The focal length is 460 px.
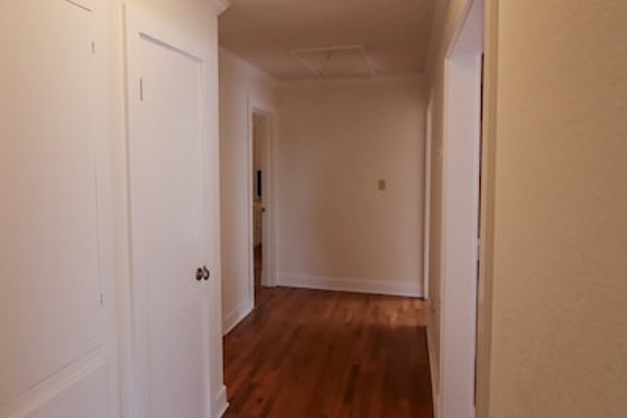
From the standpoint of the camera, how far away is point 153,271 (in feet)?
6.34

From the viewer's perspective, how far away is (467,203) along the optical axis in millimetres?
2431

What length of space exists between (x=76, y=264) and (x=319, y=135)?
13.0 feet

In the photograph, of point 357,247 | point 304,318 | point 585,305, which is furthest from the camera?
point 357,247

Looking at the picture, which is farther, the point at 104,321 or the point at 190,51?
the point at 190,51

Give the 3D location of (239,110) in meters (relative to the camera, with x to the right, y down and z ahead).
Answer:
(-0.69, -0.91, 4.14)

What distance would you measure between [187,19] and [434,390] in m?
2.58

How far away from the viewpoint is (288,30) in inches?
122

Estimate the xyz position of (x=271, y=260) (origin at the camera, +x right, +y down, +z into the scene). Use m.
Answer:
(-0.52, 0.59, 5.39)

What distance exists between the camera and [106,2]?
1.55 metres

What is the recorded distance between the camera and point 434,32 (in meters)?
3.18

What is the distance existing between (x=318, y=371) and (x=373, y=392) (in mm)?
437

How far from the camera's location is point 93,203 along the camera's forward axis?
1.52 metres

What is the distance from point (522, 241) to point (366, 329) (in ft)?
11.1

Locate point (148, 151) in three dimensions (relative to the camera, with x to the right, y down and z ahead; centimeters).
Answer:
(-70, -24, 186)

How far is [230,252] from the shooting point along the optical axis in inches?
160

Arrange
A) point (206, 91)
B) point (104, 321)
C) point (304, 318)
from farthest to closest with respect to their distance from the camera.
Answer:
point (304, 318) > point (206, 91) > point (104, 321)

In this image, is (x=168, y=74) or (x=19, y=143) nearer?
(x=19, y=143)

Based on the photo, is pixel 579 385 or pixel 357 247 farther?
pixel 357 247

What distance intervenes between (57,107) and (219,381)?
1929mm

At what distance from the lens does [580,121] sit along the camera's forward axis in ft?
2.05

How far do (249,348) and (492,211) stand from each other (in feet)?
9.52

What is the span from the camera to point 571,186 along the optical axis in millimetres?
661
